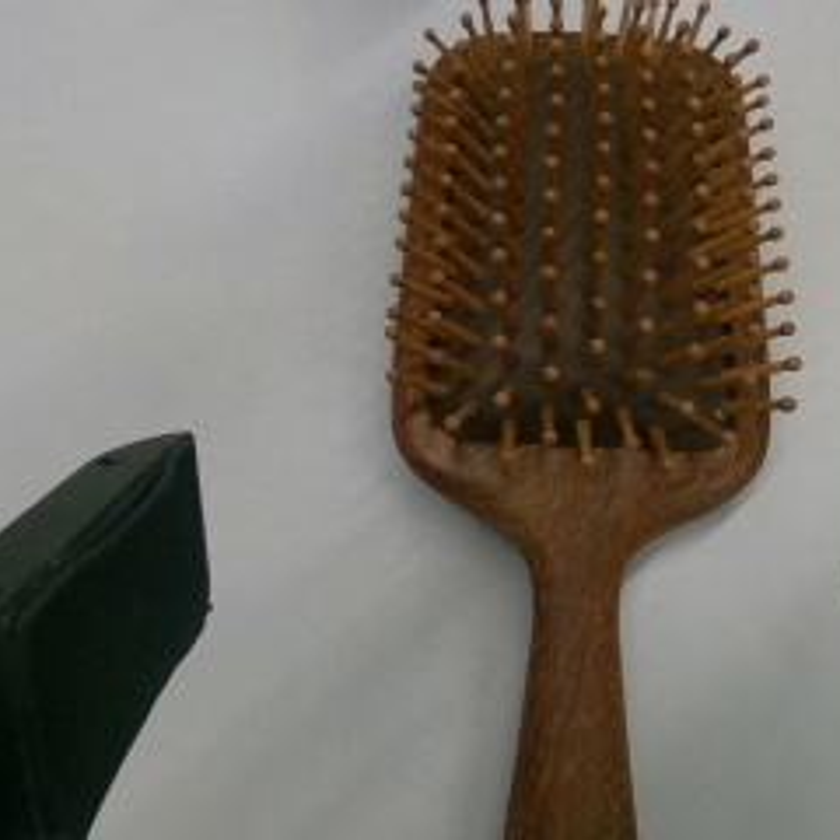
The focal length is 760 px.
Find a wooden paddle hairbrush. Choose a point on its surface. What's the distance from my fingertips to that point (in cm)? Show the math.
Where the fingertips would meet: at (520, 470), depth ≈ 11.4 cm
Wooden paddle hairbrush: at (582, 351), depth ≈ 15.8 cm
Forward = object depth - fingertip depth = 15.8 - 11.4 = 4.4 cm
Right of the fingertips ≈ 1.7 cm
Down from the fingertips ≈ -2.2 cm
Straight-line distance = √(forward² + right² + down²) = √(4.4² + 1.7² + (-2.2)²) = 5.2 cm
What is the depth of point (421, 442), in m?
0.161
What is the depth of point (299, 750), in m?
0.155
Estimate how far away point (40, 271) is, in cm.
19.7
